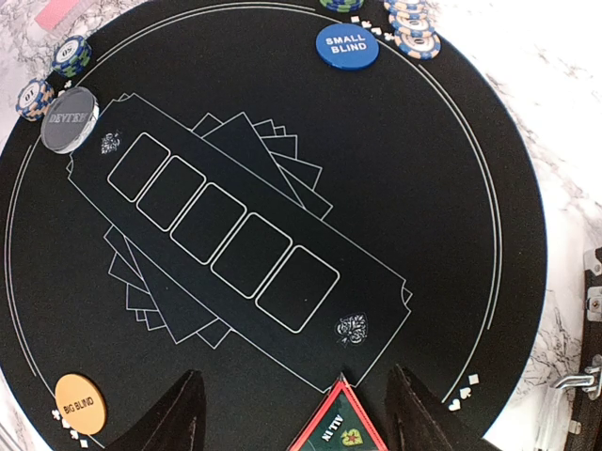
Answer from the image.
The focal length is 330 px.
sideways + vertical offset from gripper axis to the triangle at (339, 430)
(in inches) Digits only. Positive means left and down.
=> -1.1, +4.0
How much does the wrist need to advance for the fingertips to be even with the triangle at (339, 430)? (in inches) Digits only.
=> 1.4
